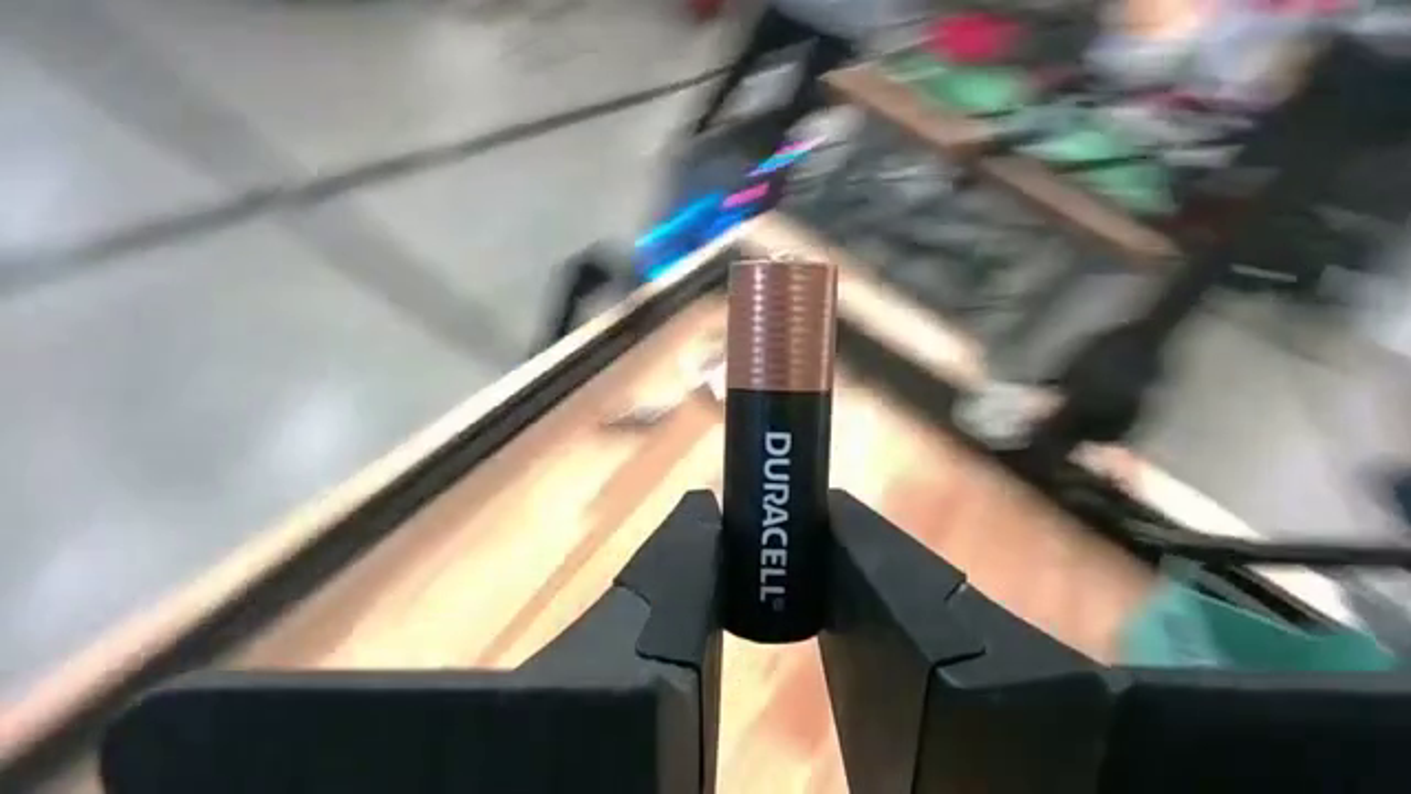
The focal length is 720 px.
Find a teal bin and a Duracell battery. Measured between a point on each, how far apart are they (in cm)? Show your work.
Teal bin: at (1187, 631), depth ~ 60.2 cm
Duracell battery: at (781, 327), depth ~ 9.0 cm
Gap in the image plane ~ 44.7 cm
Depth gap = 60.2 - 9.0 = 51.2 cm
Straight-line distance = sqrt(gap in the image plane**2 + depth gap**2) = sqrt(44.7**2 + 51.2**2) = 68.0 cm
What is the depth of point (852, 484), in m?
0.595
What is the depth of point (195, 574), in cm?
116.7
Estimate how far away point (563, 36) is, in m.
3.422
